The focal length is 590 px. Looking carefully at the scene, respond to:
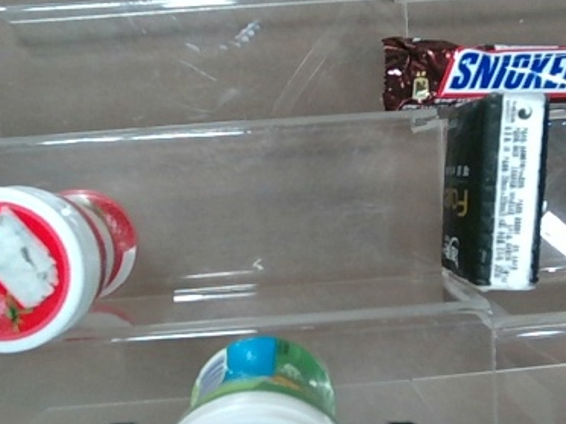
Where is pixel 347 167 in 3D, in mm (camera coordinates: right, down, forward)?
(40, -27, 359)

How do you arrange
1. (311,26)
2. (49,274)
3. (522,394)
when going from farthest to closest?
(311,26) → (522,394) → (49,274)

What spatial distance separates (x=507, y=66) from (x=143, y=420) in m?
0.251

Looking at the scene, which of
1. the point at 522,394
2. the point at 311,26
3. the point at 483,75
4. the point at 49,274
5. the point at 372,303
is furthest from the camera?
the point at 311,26

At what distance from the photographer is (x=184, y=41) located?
0.358 m

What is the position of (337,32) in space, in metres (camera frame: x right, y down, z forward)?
(0.033, -0.108, 0.358)

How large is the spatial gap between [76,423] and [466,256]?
0.169 m

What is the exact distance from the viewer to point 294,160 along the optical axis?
14.16 inches

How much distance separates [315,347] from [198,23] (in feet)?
0.733

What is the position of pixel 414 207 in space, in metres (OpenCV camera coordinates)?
(0.081, -0.003, 0.359)

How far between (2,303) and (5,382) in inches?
2.10

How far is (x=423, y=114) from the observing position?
327mm

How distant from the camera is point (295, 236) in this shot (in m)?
0.360

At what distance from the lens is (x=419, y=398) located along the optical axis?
21.8 cm

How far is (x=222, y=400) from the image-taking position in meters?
0.145

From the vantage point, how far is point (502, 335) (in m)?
0.220

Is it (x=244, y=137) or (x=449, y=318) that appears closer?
(x=449, y=318)

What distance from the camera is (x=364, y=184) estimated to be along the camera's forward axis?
0.359 m

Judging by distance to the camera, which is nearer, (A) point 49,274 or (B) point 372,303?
(A) point 49,274

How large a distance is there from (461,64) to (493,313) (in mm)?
148

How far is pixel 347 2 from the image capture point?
0.358 metres

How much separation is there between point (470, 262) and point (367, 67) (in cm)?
16.9
